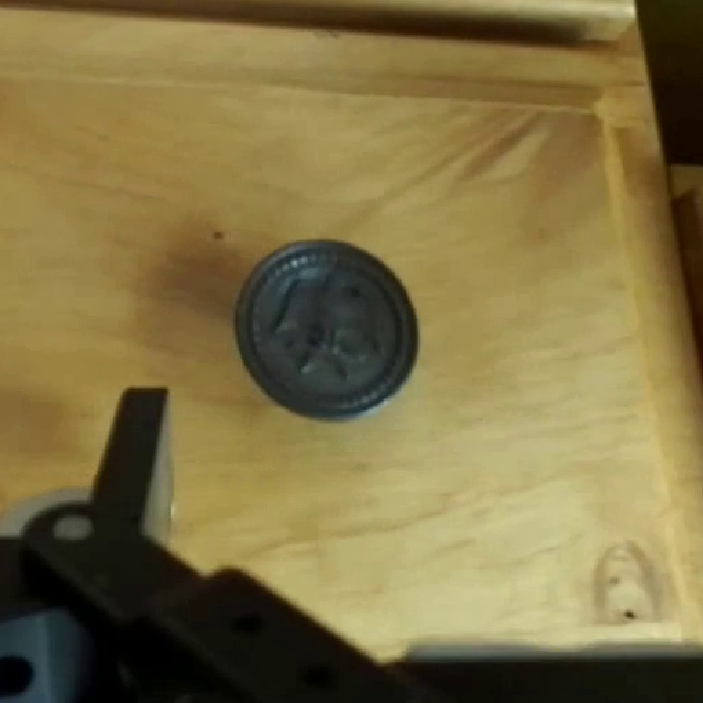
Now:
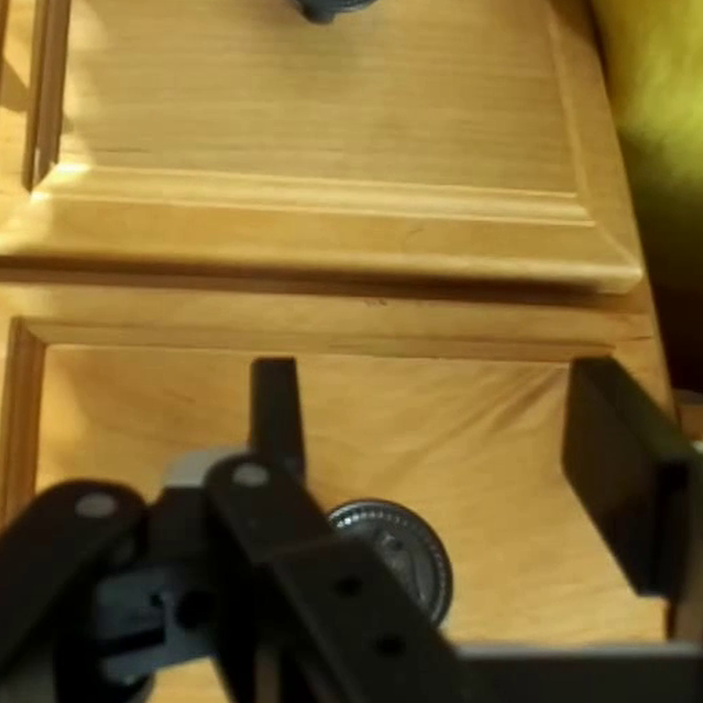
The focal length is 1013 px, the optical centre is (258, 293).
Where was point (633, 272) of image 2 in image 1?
[625, 11]
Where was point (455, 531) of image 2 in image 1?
[420, 288]
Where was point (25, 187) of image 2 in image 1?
out of view
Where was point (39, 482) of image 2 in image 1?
out of view
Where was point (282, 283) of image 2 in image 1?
[217, 17]
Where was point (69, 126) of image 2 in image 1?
out of view
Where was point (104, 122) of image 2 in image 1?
out of view
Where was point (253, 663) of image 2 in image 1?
on the gripper
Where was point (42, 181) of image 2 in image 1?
out of view
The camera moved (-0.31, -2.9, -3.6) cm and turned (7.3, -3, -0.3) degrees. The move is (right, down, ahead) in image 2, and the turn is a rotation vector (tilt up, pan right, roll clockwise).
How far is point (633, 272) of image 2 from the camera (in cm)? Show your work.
Match in image 1: (625, 11)
Lens distortion: small
Corrected for the turn = (625, 11) rotated by (-7.3, 3, 0.3) degrees = (677, 144)
Disparity in y = 144 − 272 = -128 px
Pixels from centre = 144 − 293 = -149 px
Depth = (focal length × move down − pixels from centre × move ahead) / disparity = (1013 × (-2.9) − (-149) × (-3.6)) / (-128) = (-2937.7 − 536.4) / (-128) = -3474.1 / (-128) = 27.1 cm
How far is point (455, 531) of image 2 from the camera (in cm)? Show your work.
Match in image 1: (420, 288)
Lens distortion: small
Corrected for the turn = (420, 288) rotated by (-7.3, 3, 0.3) degrees = (476, 419)
Disparity in y = 419 − 531 = -112 px
Pixels from centre = 419 − 293 = 126 px
Depth = (focal length × move down − pixels from centre × move ahead) / disparity = (1013 × (-2.9) − 126 × (-3.6)) / (-112) = (-2937.7 − (-453.6)) / (-112) = -2484.1 / (-112) = 22.2 cm
